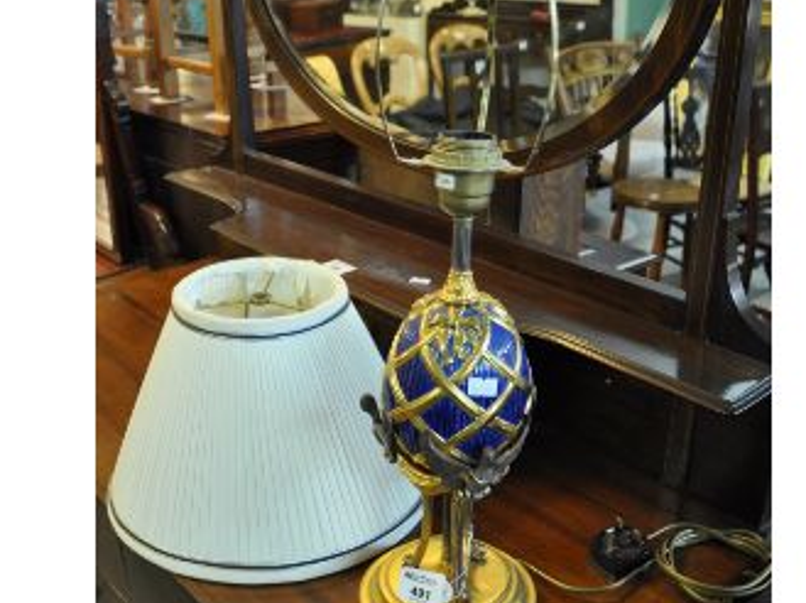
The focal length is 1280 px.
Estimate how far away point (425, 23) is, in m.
1.59
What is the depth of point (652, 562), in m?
1.25
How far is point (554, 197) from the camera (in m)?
1.57
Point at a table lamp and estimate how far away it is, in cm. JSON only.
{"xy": [456, 400], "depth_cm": 104.9}
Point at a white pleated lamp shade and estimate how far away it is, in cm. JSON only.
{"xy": [258, 432], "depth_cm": 111.4}
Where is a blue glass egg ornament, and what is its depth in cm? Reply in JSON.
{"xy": [456, 381], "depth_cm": 104.8}
